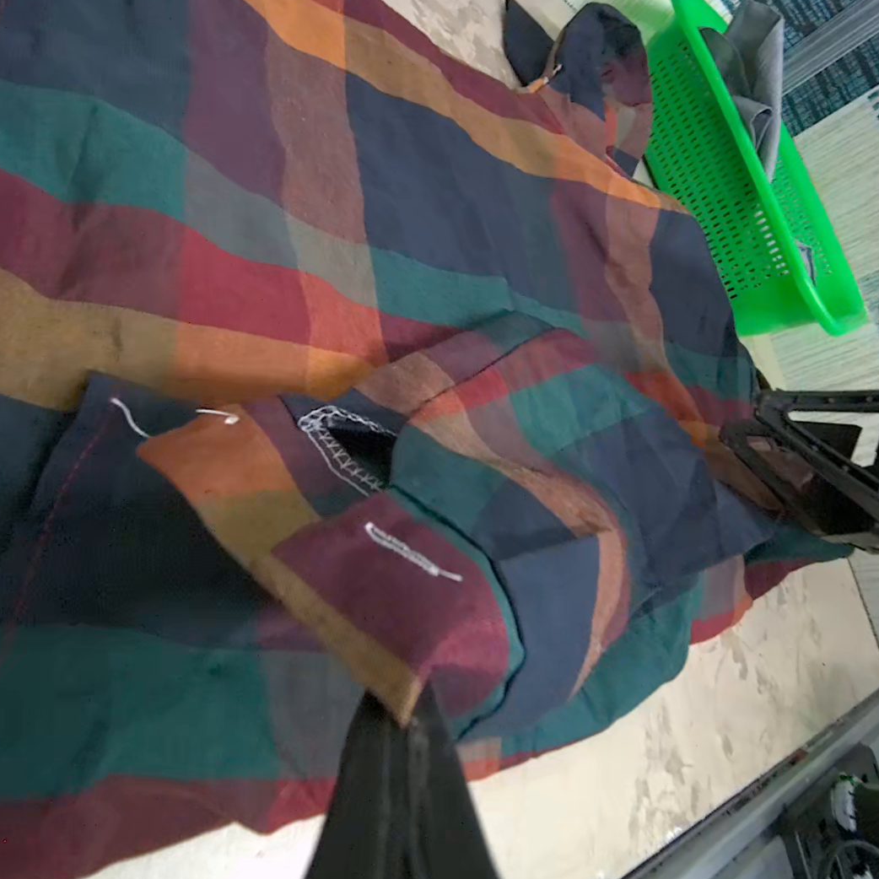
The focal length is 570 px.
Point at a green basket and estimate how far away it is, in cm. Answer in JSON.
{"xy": [761, 220], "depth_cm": 53.6}
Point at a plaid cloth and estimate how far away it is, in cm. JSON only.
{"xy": [221, 202], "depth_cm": 22.5}
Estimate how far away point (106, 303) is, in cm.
18.4
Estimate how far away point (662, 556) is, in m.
0.29
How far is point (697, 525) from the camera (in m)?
0.31
